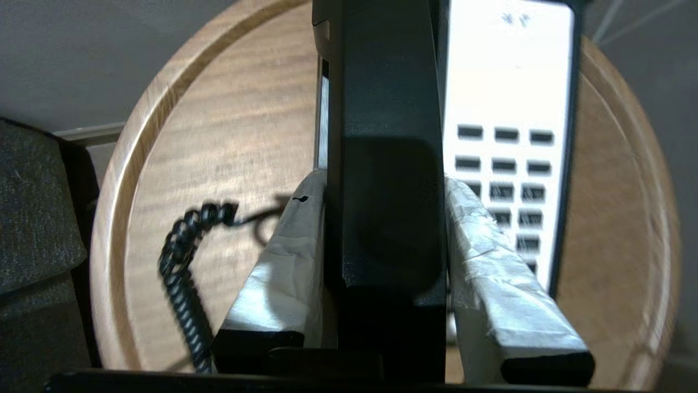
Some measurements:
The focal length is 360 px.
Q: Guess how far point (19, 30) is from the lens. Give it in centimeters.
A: 36.1 centimeters
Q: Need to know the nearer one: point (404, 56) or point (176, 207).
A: point (404, 56)
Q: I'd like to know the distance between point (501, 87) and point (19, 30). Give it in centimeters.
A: 47.0 centimeters
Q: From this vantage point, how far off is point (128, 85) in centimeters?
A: 56.5 centimeters
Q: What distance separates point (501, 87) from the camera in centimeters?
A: 20.6 centimeters
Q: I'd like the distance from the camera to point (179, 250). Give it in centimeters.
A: 22.2 centimeters
